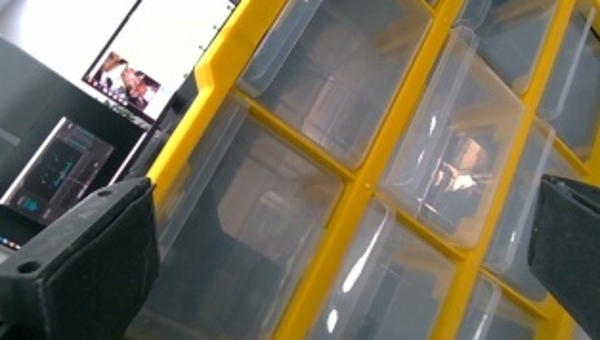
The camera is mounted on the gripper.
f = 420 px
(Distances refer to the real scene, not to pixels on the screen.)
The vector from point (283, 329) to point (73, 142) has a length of 156.2 cm.
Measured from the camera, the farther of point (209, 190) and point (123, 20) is point (123, 20).
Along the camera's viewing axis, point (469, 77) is 27.4 cm out.
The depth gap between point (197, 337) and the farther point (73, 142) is 133.1 cm.
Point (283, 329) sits 20.2 cm from the camera.
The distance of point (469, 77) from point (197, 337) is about 22.6 cm.
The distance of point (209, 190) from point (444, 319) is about 16.4 cm.
